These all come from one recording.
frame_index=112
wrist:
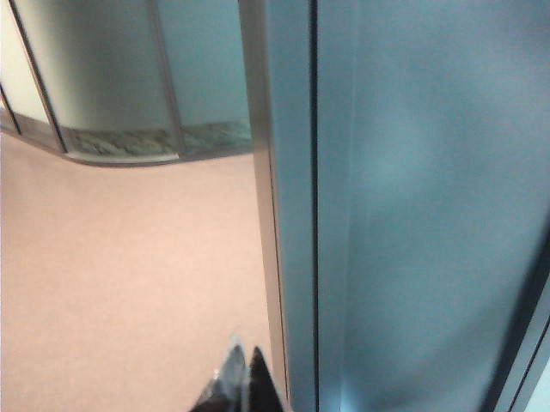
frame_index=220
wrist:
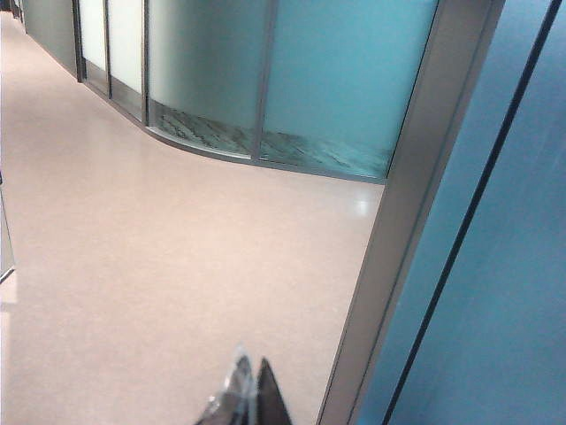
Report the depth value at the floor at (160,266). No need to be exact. 5 ft
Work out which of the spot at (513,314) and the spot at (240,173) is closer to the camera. The spot at (513,314)
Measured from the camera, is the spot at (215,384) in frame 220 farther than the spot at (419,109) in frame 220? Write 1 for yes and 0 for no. 1
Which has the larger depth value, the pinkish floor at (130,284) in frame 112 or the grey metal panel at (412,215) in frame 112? The pinkish floor
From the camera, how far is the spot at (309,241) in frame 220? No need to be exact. 6 ft
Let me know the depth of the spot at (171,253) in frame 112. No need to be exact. 5 ft
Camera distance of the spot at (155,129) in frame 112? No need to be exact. 8 ft
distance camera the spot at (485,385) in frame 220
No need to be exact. 1 ft
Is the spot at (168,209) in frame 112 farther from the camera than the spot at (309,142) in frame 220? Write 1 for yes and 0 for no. 0
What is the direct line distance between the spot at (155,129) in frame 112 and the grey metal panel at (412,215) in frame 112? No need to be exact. 7 ft
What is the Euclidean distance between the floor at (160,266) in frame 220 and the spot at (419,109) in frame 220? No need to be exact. 4 ft
